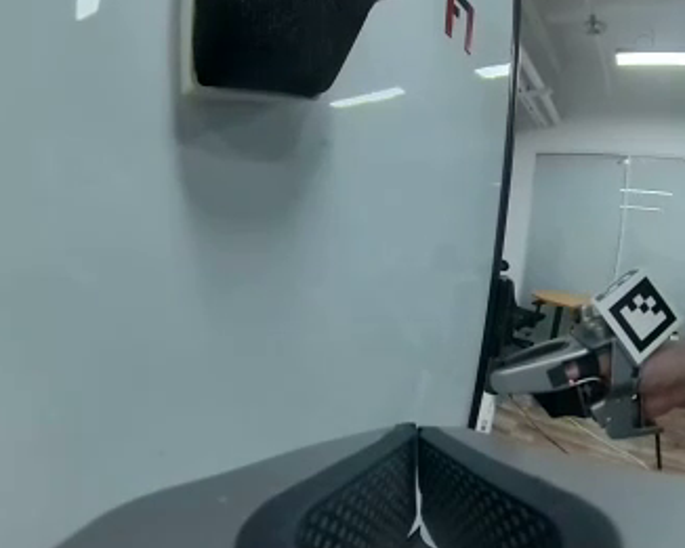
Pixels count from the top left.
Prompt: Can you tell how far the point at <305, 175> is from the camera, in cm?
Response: 15.8 cm

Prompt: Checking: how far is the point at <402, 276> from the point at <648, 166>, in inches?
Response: 157.0 in

